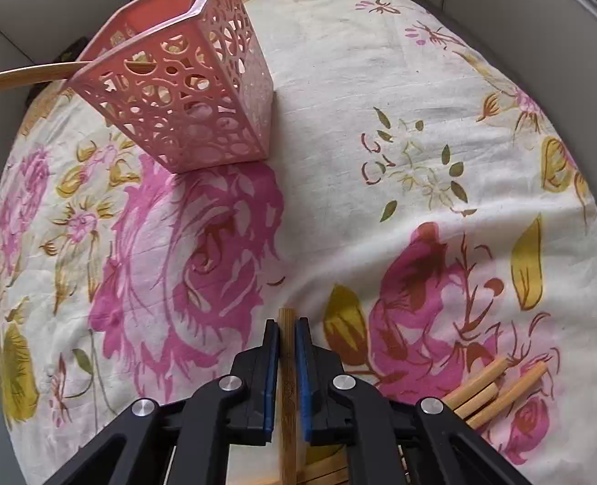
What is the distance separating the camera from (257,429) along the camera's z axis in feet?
0.195

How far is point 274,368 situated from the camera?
86 mm

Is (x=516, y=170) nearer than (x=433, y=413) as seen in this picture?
No

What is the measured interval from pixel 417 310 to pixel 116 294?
17.4 centimetres

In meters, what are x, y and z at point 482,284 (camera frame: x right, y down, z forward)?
(0.090, 0.019, 0.115)

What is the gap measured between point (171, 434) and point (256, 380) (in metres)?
0.031

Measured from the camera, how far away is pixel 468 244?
0.118 metres

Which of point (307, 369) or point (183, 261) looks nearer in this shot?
point (307, 369)

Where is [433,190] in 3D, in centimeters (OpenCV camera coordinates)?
(7.1, -2.8, 13.4)

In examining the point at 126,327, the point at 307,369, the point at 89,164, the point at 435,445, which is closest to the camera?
the point at 435,445

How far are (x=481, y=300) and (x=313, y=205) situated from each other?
9.8 centimetres

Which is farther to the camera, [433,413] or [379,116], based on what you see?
[379,116]

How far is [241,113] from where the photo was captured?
0.394ft

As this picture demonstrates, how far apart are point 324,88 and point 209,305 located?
154 mm

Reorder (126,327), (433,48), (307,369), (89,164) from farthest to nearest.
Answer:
(89,164) > (433,48) > (126,327) > (307,369)

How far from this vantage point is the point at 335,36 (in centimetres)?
18.7

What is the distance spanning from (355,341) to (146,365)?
117mm

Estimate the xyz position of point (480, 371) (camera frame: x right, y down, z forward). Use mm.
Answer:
(87, 59, 102)

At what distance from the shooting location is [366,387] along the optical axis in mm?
72

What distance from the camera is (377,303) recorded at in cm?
12.3

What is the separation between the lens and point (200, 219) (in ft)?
0.507

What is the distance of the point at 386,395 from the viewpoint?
0.110 metres

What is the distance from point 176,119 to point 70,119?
25.6cm
